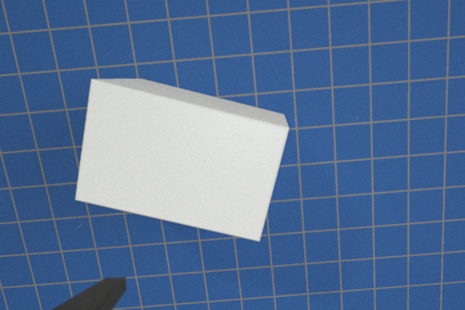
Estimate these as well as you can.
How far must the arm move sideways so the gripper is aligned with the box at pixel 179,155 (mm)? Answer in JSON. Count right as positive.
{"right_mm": -47}

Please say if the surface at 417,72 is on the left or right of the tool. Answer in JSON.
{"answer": "right"}

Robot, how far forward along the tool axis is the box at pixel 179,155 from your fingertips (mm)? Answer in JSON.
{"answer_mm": 41}

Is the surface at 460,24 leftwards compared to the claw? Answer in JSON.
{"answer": false}

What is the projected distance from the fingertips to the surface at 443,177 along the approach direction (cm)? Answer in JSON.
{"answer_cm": 9.9}

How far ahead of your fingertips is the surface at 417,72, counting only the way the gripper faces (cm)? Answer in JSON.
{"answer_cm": 9.8}

